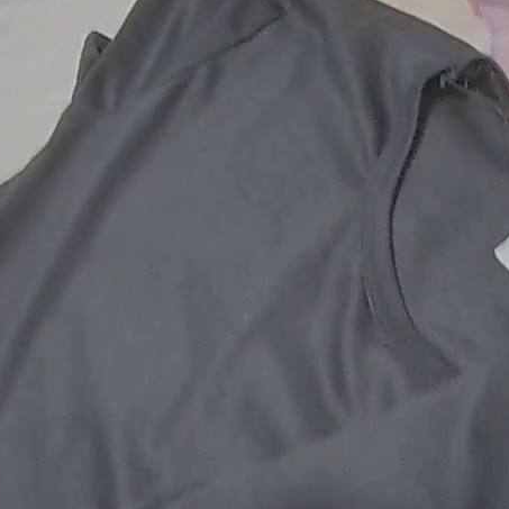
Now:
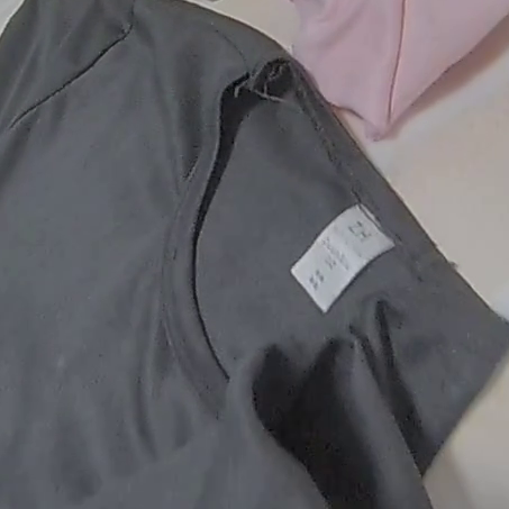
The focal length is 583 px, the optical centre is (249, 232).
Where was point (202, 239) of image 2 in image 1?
[399, 216]
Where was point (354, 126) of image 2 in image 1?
out of view
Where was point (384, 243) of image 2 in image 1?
out of view
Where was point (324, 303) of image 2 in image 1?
out of view
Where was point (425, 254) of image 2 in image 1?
out of view
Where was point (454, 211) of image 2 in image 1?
out of view
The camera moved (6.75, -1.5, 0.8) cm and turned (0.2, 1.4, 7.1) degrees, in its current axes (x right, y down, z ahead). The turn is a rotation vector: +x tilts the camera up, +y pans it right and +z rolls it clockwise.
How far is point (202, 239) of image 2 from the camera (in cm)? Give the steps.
In image 1: (399, 216)
Lens distortion: small
Without the rotation = (399, 216) rotated by (-0.2, -1.4, -7.1) degrees = (381, 201)
Parallax in x = 381 - 202 = 179 px
Pixels from centre = 381 - 249 = 132 px
Depth = (focal length * move right - pixels from centre * move ahead) / parallax = (583 * 6.75 - 132 * 0.8) / 179 = (3935.25 - 105.6) / 179 = 3829.65 / 179 = 21.4 cm
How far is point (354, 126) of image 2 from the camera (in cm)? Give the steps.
In image 1: out of view, so can't triangulate
Depth ≈ 20.8 cm
